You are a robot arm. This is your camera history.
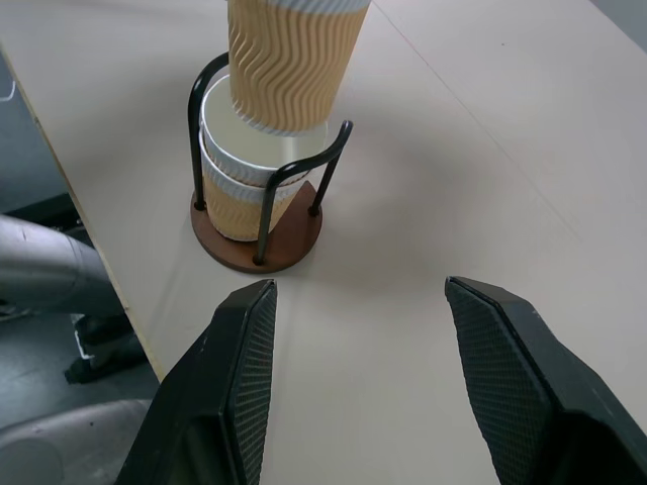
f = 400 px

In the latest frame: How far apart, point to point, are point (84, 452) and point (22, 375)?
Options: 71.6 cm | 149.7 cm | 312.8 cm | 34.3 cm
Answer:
71.6 cm
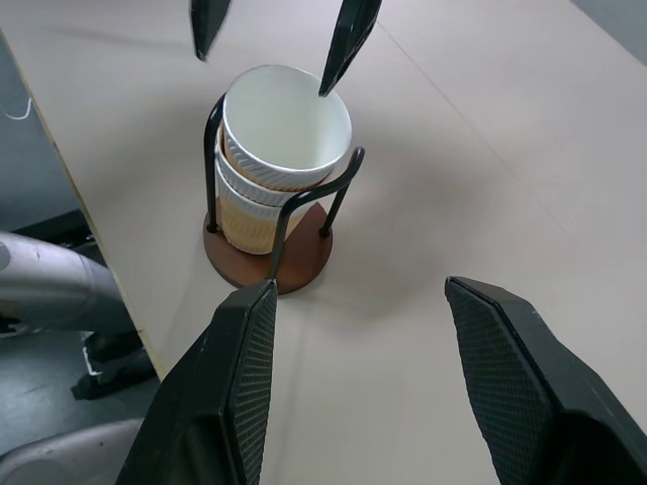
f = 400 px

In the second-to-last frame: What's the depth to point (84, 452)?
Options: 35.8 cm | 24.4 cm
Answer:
35.8 cm
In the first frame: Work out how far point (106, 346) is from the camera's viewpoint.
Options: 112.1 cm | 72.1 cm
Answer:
72.1 cm
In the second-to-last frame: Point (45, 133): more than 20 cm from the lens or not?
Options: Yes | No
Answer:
Yes
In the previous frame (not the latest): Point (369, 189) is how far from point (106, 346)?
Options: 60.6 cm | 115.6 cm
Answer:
60.6 cm
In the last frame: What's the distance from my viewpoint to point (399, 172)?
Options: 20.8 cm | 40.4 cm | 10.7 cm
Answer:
40.4 cm
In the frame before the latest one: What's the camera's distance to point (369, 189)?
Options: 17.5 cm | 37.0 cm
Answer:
37.0 cm
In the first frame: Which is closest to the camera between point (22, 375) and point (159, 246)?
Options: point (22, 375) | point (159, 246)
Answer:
point (159, 246)
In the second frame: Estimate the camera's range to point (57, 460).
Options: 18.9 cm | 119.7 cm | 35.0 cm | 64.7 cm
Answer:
35.0 cm
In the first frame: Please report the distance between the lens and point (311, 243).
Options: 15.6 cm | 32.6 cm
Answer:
32.6 cm
